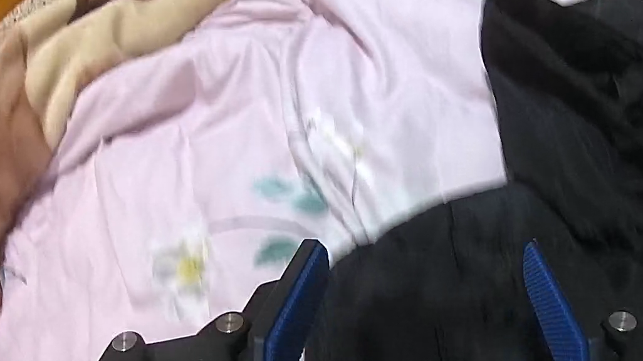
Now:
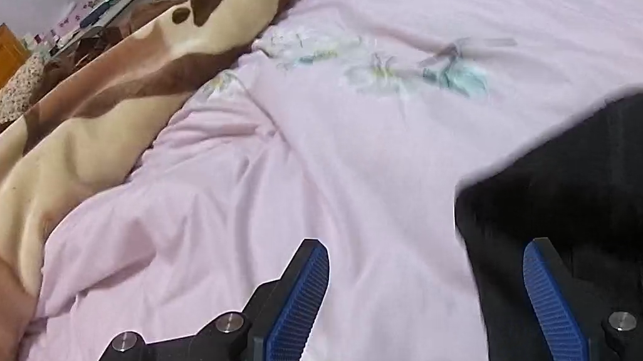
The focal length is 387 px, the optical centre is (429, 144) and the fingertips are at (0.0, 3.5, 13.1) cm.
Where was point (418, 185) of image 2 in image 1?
[446, 35]
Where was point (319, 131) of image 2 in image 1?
[362, 2]
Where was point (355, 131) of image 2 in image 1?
[393, 2]
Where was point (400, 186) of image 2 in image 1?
[430, 35]
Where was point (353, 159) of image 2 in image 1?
[391, 18]
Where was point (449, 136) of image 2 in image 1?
[471, 9]
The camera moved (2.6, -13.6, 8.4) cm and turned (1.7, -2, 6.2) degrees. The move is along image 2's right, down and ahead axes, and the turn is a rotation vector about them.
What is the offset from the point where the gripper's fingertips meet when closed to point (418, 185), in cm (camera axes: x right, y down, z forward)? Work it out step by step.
Match in image 1: (446, 35)
Lens distortion: small
Without the rotation = (446, 35) rotated by (-1.7, 2, -6.2) degrees = (448, 45)
Parallax in y = 45 - 185 = -140 px
Pixels from centre = 45 - 144 = -99 px
Depth = (focal length × move down - pixels from centre × move ahead) / parallax = (387 × (-13.6) - (-99) × 8.4) / (-140) = (-5263.2 - (-831.6)) / (-140) = -4431.6 / (-140) = 31.7 cm
Right of the camera = (x - centre x) × depth / focal length = (418 - 429) × 31.7 / 387 = -0.9 cm
Down from the camera = (y - centre y) × depth / focal length = (185 - 144) × 31.7 / 387 = 3.4 cm
Offset = (right, down, depth) - fingertips = (-0.9, 3.4, 31.7) - (0.0, 3.5, 13.1) = (-0.9, -0.1, 18.6) cm
Between the fingers? no
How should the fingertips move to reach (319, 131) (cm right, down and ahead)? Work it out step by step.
Match in image 1: (362, 2)
Lens distortion: too large to triangulate
Depth by eye ≈ 36.9 cm
Right of the camera ≈ -10.8 cm
Down from the camera ≈ -1.2 cm
Offset = (right, down, depth) - fingertips = (-10.8, -1.2, 36.9) - (0.0, 3.5, 13.1) = (-10.8, -4.7, 23.8) cm
Between the fingers? no
